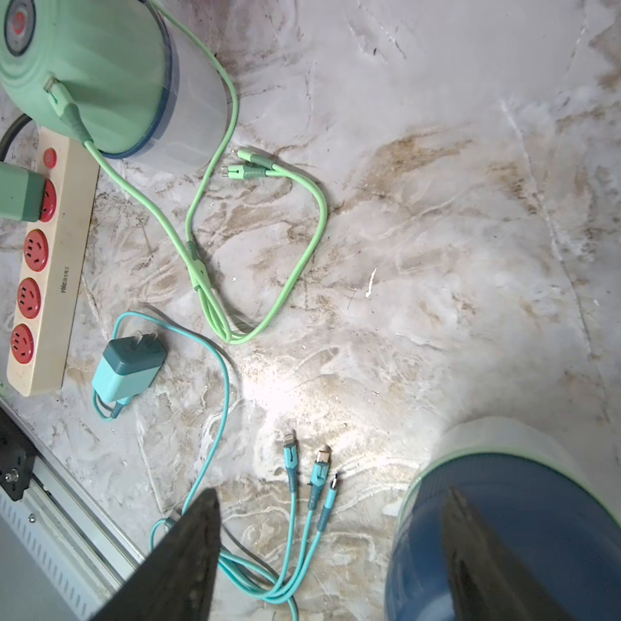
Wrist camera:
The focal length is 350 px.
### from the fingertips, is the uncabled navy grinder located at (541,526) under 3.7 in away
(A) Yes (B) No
(A)

